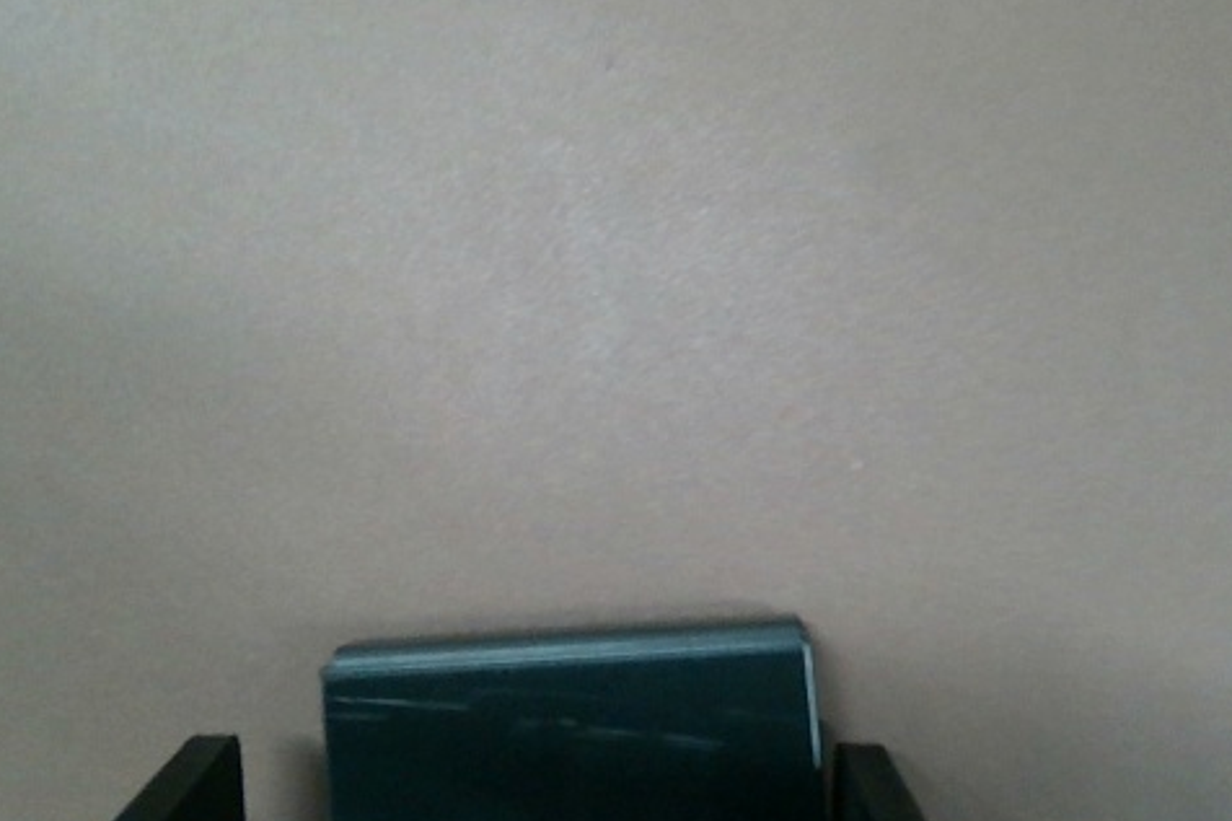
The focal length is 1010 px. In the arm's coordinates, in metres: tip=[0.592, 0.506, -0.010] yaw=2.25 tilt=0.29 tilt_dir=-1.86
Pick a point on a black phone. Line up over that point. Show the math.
Black phone: pixel (568, 814)
Spot straight below the gripper: (546, 767)
Gap right in the picture ≈ 0.007 m
Gap up in the picture ≈ -0.003 m
Picture right, in the arm's axes = (cos(yaw), sin(yaw)) = (cos(2.25), sin(2.25)) = (-0.628, 0.778)
Picture up, in the arm's axes = (-sin(yaw), cos(yaw)) = (-0.778, -0.628)
Move = gap right * picture right + gap up * picture up = 0.007 * (-0.628, 0.778) + (-0.003) * (-0.778, -0.628) = (-0.002, 0.007) m
Goal = tip + move = (0.592, 0.506) + (-0.002, 0.007) = (0.590, 0.513) m
Length of the move = sqrt((-0.002)^2 + 0.007^2) = 0.007 m
Already lined up (within 0.02 m)? 0.007 < 0.02, so yes
